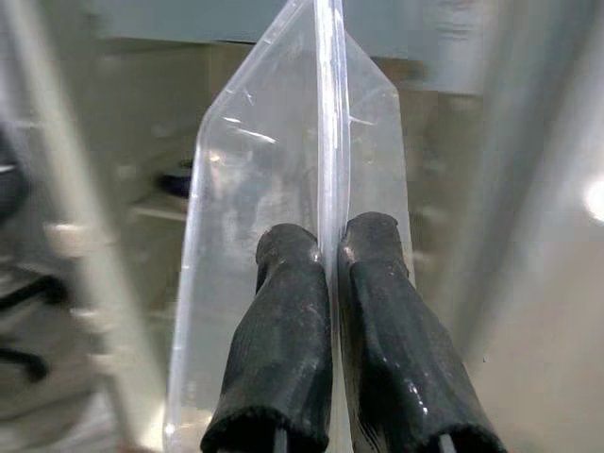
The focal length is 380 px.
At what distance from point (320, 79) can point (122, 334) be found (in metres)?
0.51

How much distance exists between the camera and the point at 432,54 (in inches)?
11.52

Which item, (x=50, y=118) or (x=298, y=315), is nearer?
(x=298, y=315)

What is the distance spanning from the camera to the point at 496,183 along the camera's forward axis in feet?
0.82

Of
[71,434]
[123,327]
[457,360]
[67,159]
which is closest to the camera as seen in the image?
[457,360]

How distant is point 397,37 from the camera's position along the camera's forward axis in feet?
0.96

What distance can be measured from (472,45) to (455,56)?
1.3 cm

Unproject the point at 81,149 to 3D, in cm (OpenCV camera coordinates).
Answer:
(-23.2, -7.7, 39.8)

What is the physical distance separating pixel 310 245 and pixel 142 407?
0.63 m

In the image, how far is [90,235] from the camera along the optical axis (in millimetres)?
428

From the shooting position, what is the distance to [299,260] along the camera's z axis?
7.5 cm

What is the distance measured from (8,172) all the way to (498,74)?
3.395ft

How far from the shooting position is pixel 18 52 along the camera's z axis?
1.055 feet

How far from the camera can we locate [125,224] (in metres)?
0.48

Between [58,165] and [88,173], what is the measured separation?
36mm

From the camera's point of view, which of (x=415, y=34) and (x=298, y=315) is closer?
(x=298, y=315)

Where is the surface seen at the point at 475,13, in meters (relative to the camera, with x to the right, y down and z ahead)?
(0.125, -0.151, 0.271)

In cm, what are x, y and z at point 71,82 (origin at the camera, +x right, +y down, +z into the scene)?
(-22.8, -13.9, 37.3)

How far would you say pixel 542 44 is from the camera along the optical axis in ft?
0.69

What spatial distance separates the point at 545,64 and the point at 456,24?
93 millimetres

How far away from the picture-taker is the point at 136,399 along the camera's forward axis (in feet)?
1.88

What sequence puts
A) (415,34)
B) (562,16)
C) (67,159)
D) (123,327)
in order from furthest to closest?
(123,327) > (67,159) > (415,34) > (562,16)

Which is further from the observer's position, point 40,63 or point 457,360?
point 40,63
